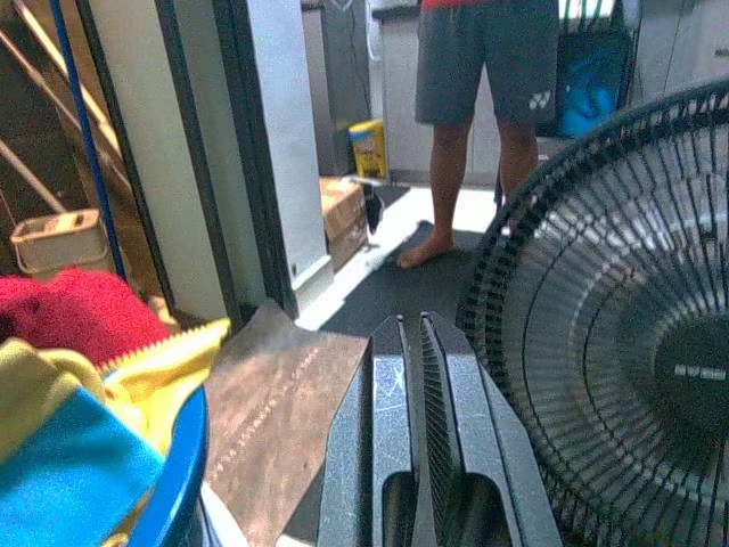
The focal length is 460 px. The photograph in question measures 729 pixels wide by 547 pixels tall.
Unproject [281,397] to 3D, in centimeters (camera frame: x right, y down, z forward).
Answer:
(-17.2, 26.0, 95.4)

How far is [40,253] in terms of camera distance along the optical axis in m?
1.065

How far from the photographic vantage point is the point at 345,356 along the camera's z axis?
1.040m

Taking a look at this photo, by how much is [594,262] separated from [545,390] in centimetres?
9.6

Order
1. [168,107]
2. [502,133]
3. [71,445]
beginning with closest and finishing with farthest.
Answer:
[71,445] → [168,107] → [502,133]

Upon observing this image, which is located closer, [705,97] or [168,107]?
[705,97]

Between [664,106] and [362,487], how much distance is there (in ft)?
0.985

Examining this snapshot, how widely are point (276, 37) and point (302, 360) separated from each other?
71.8 centimetres

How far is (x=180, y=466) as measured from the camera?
0.643 ft

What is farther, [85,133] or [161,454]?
[85,133]

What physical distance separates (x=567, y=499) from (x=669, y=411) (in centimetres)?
9.5

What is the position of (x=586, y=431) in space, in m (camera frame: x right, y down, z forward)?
(0.153, 0.111, 0.320)

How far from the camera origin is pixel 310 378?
0.990m

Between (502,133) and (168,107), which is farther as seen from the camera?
(502,133)

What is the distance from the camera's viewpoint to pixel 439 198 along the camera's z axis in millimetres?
1366

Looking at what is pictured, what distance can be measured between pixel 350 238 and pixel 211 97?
61.6 cm

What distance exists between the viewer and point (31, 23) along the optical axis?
110.9 cm

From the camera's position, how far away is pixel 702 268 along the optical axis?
0.276m

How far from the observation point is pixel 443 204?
1.369 m

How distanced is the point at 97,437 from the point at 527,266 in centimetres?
27.4

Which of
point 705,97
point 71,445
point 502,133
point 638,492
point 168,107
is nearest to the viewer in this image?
point 71,445

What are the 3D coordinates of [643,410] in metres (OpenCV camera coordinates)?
(0.181, 0.091, 0.301)

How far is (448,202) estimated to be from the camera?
4.480ft
